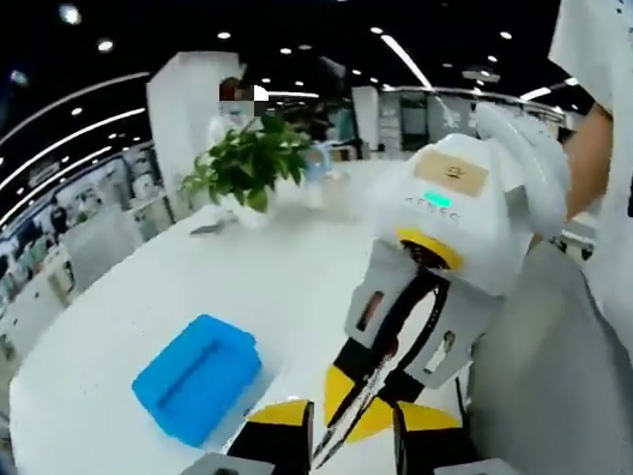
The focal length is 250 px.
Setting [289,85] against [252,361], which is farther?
[289,85]

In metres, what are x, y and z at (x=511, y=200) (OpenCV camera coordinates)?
(0.065, -0.016, 0.067)

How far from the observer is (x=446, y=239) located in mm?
75

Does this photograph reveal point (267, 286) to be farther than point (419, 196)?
Yes

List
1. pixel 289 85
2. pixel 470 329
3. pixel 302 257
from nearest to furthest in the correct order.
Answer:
pixel 470 329, pixel 302 257, pixel 289 85

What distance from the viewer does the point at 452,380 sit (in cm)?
23.4

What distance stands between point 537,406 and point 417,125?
5.845 metres

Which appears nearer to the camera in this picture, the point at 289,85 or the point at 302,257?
the point at 302,257

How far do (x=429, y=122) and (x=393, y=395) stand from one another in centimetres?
588.4

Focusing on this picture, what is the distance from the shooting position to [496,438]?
0.135 metres

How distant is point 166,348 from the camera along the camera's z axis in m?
0.288

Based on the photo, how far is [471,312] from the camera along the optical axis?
111 millimetres

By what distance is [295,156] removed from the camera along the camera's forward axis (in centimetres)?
71.2

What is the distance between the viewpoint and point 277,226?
755 mm

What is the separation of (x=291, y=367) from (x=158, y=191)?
3125 millimetres

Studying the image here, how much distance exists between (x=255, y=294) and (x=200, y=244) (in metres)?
0.392

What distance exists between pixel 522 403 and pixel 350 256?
16.89 inches

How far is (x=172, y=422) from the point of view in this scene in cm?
22.5

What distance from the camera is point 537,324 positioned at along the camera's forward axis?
176mm

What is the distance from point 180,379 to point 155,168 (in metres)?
3.535

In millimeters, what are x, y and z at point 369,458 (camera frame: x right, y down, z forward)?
(44, 214, 174)

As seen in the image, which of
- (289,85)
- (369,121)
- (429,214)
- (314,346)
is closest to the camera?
(429,214)

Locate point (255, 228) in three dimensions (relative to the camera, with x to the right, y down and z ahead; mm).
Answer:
(-187, -31, 769)
